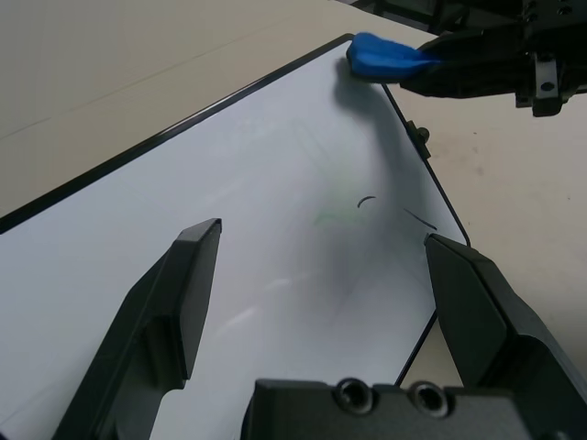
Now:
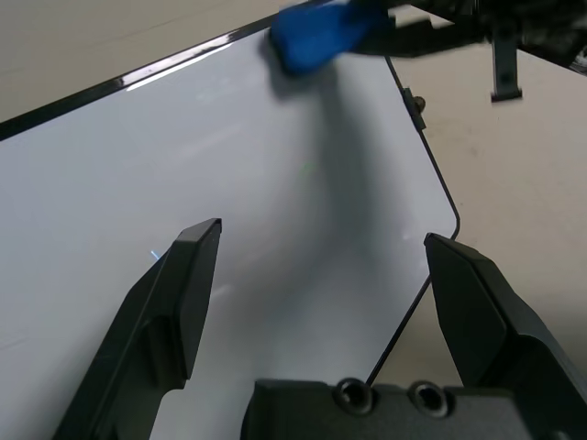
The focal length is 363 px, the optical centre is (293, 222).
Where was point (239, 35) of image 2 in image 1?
[248, 91]
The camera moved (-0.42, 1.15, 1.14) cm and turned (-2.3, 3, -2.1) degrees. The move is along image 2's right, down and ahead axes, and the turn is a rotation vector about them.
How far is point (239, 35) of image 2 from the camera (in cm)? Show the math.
Match in image 1: (248, 91)
Lens distortion: small
Without the rotation = (248, 91) rotated by (2.3, -3, 2.1) degrees = (233, 71)
Shift in y = 71 − 35 = 36 px
Pixels from centre = 71 − 222 = -151 px
Depth = (focal length × move down − pixels from centre × move ahead) / shift = (363 × 1.15 − (-151) × 1.14) / 36 = (417.45 − (-172.14)) / 36 = 589.59 / 36 = 16.4 cm
